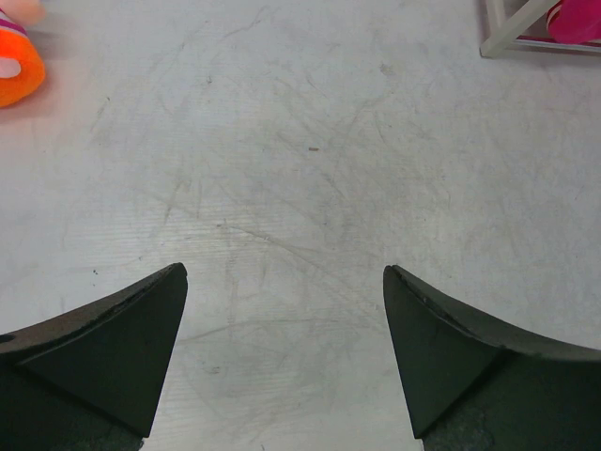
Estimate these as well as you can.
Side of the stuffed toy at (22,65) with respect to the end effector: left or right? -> Left, no doubt.
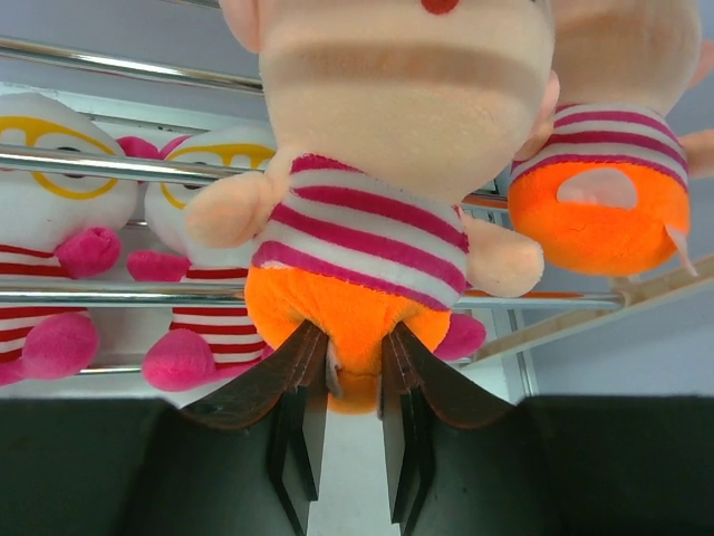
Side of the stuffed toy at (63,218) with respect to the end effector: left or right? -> Left, no doubt.
